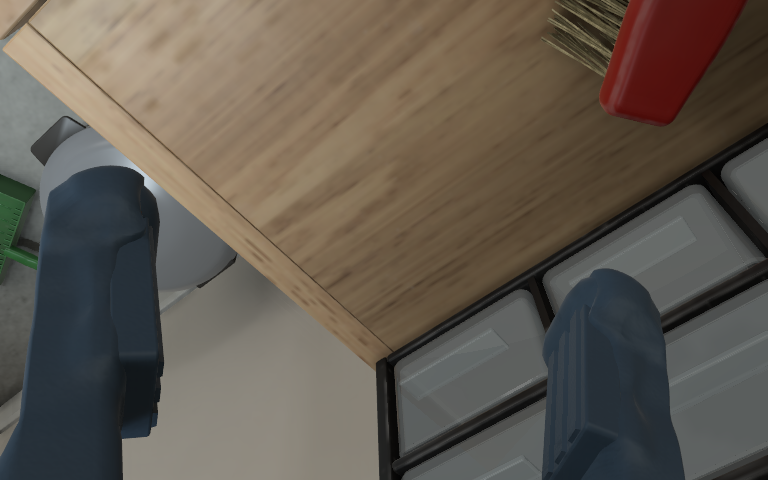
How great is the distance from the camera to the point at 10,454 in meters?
0.07

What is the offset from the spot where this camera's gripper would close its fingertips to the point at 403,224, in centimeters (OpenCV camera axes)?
(1.3, -1.3, 21.2)

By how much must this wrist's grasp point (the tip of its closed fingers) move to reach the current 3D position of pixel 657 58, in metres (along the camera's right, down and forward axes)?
(0.097, -0.067, 0.106)

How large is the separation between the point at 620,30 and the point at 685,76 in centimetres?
2.8

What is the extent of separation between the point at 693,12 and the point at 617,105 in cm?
3.7

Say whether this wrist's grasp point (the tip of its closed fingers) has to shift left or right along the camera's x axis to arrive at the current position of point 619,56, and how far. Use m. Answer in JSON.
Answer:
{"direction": "right", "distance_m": 0.085}

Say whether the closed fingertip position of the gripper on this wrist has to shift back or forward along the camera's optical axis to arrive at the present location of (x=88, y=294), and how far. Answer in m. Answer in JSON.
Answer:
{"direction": "back", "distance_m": 0.034}

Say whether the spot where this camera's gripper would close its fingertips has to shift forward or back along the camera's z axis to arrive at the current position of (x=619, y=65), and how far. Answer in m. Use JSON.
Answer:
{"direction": "forward", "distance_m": 0.111}

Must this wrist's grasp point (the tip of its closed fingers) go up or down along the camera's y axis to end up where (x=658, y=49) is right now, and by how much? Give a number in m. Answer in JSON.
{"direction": "up", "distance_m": 0.070}

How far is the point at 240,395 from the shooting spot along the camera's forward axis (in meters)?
0.85

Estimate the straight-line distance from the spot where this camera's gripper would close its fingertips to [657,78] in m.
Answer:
0.16

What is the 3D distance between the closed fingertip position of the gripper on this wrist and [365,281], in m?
0.23

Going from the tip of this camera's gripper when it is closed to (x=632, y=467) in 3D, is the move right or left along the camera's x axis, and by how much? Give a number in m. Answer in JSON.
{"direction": "right", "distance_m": 0.036}

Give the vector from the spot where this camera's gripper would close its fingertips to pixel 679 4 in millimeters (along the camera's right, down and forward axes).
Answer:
(100, -82, 96)

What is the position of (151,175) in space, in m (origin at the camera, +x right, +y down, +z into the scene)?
(-0.109, -0.030, 0.315)

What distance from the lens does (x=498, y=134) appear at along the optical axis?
309mm

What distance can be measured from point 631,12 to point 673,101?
0.117 feet

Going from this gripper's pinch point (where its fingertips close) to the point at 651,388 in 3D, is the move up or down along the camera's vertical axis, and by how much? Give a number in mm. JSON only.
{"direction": "down", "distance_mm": 18}

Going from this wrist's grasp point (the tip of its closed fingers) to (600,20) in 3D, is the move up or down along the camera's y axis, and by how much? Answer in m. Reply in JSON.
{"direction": "up", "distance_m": 0.088}

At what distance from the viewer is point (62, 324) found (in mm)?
84
